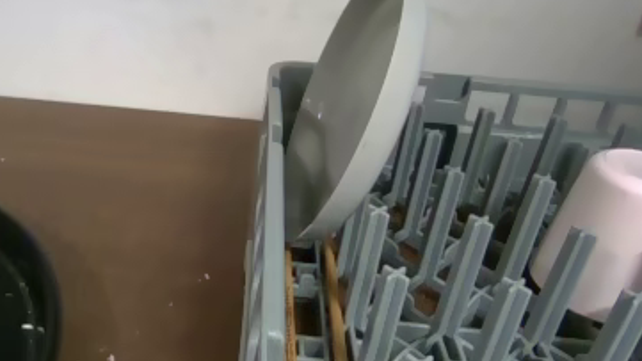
[request] What's the camera's distance to the point at <34, 207>? In m, please. A rough figure will do.
[reply] 0.42 meters or so.
[request] What is the true 3D distance from the point at <482, 32> to the point at <34, 354>? In m, please. A rough figure will do.
[reply] Around 0.52 meters, point to point.
[request] distance from camera to the point at <388, 112>? In m, please. A rough figure will do.
[reply] The camera is 0.30 meters from the point at <388, 112>.
[request] So how far is the point at <388, 112> from the point at <233, 287>? In m, please. A rough figure will do.
[reply] About 0.16 meters.
[request] Please determine whether the point at <233, 287> is closer to the camera than the point at <102, 159>.
[reply] yes
[request] Depth of the point at <482, 32> from the viewer? In m, please. A rough figure will do.
[reply] The depth is 0.63 meters.
[request] How far is the point at <34, 354> from me, looking through this camera? In m, please. A rough figure will do.
[reply] The depth is 0.29 meters.
